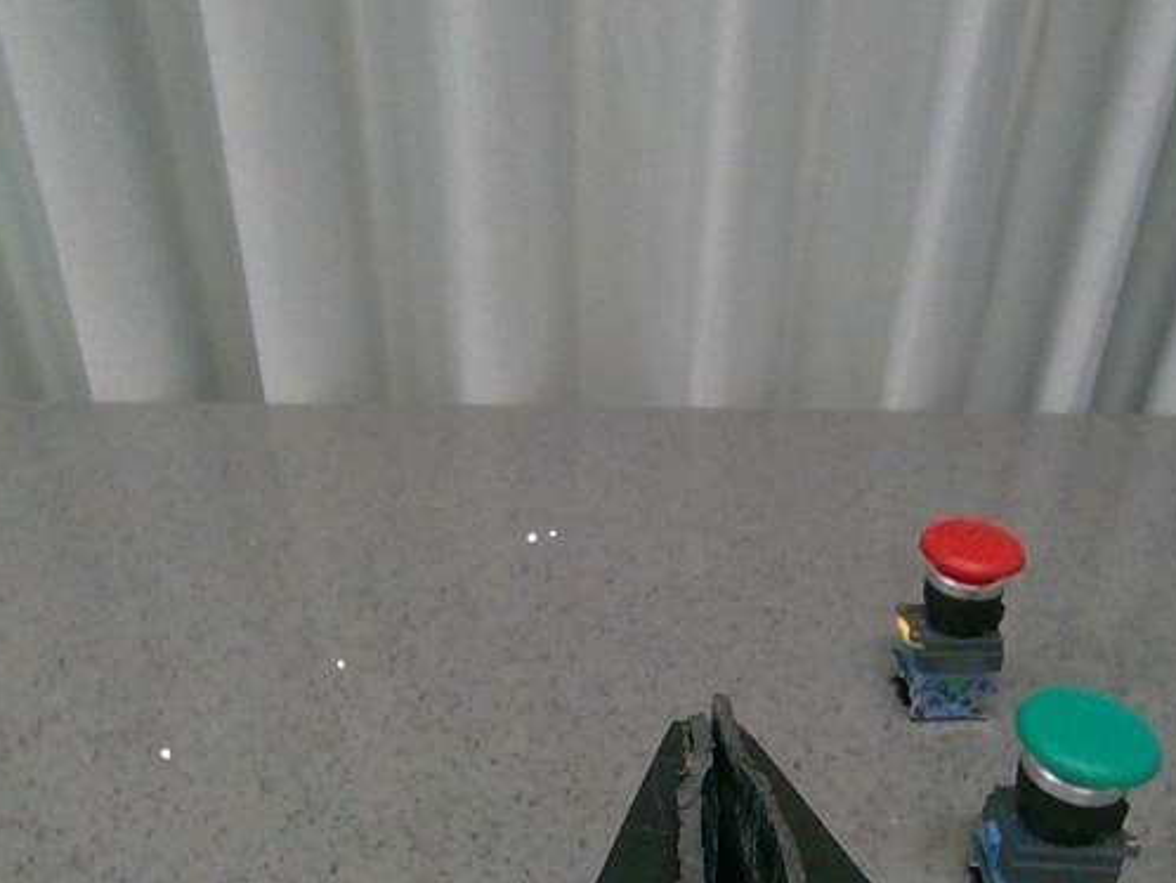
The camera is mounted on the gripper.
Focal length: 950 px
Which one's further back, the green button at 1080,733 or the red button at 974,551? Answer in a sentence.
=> Comparing the red button at 974,551 and the green button at 1080,733, the more distant object is the red button.
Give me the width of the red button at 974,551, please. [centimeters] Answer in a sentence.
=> Measured across, the red button at 974,551 comes to 3.7 centimeters.
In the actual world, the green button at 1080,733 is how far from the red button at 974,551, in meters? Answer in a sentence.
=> The red button at 974,551 lies at a distance from the green button at 1080,733 of about 0.099 meters.
